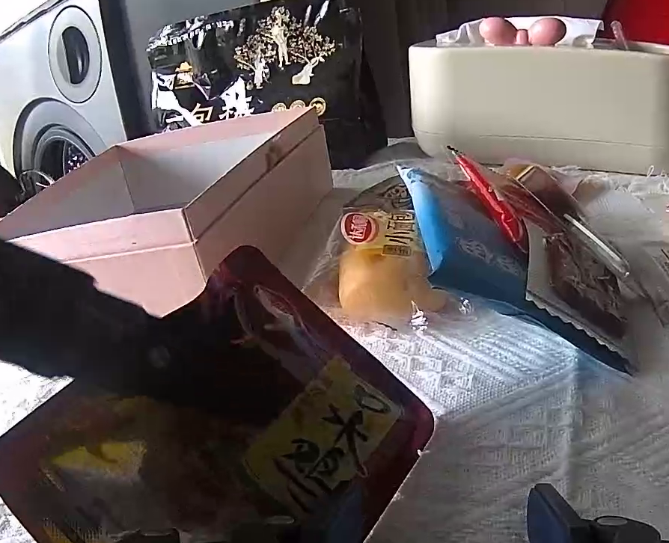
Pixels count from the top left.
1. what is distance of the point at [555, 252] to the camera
23.1 cm
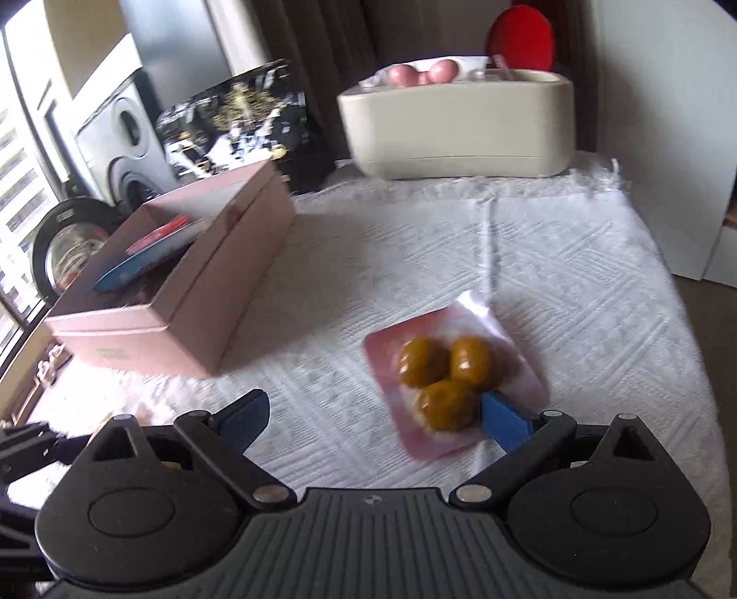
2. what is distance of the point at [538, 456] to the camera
6.3 cm
